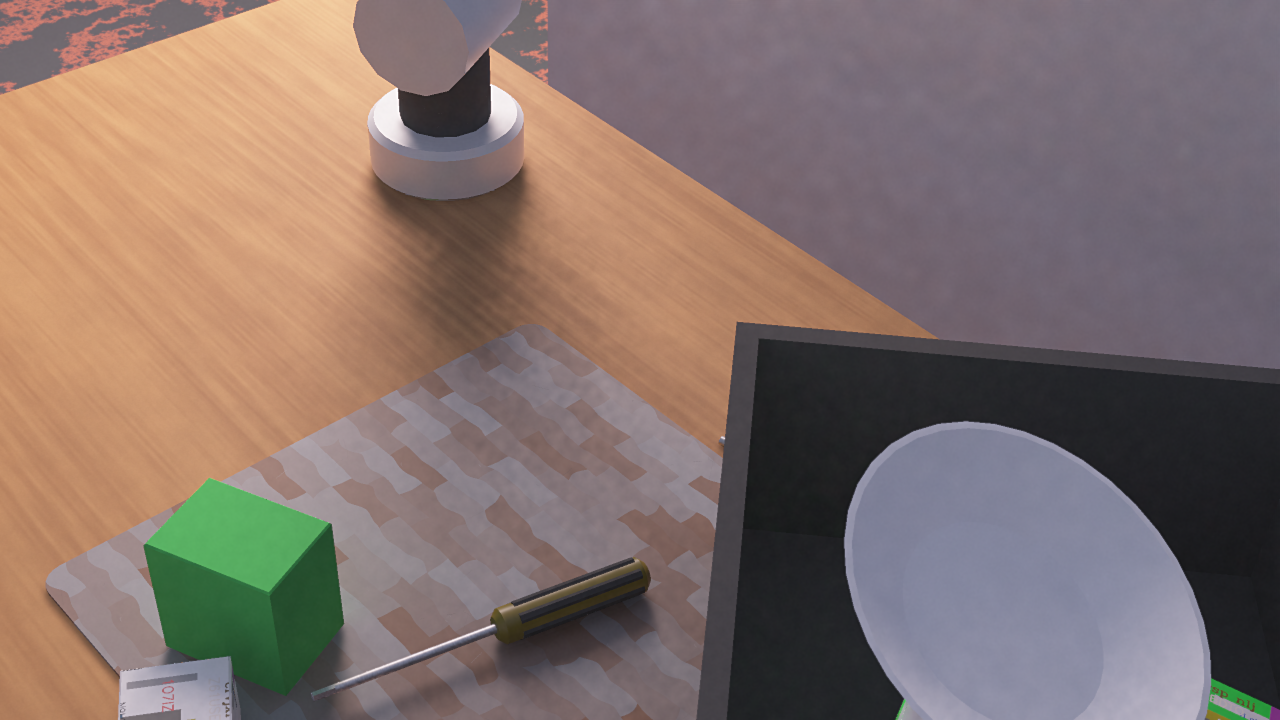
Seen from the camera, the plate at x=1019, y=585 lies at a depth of 25.6in.
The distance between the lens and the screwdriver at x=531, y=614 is 29.6in.
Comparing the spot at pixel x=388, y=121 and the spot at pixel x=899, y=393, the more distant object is the spot at pixel x=388, y=121.
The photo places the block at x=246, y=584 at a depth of 27.4in.
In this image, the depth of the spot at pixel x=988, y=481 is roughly 26.1in.
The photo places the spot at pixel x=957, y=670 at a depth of 24.2in.
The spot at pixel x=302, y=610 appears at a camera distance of 28.4in.
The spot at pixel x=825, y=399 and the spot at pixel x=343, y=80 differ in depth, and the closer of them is the spot at pixel x=825, y=399.
